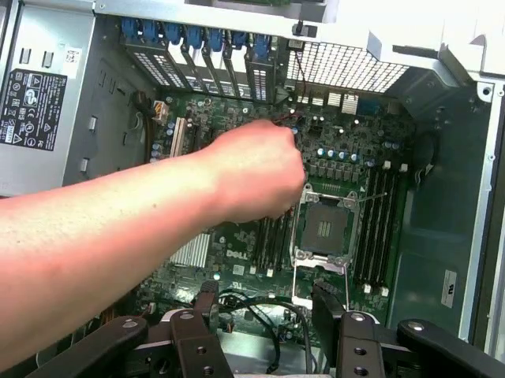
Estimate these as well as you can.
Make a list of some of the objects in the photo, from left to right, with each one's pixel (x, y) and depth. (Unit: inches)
1. blue plastic clip: [129, 26], 10.9 in
2. blue plastic clip: [149, 32], 11.1 in
3. blue plastic clip: [173, 31], 10.9 in
4. silver heatsink: [193, 253], 15.1 in
5. blue plastic clip: [194, 33], 10.8 in
6. blue plastic clip: [215, 38], 10.8 in
7. blue plastic clip: [238, 38], 10.9 in
8. black memory slot: [257, 249], 15.0 in
9. blue plastic clip: [261, 46], 10.7 in
10. black memory slot: [263, 263], 14.9 in
11. black memory slot: [272, 243], 15.0 in
12. black memory slot: [277, 235], 15.0 in
13. black memory slot: [286, 218], 15.0 in
14. metal CPU socket: [325, 226], 14.9 in
15. green computer motherboard: [343, 231], 14.9 in
16. black memory slot: [360, 253], 14.7 in
17. black memory slot: [376, 203], 14.8 in
18. black memory slot: [379, 279], 14.5 in
19. black memory slot: [382, 224], 14.8 in

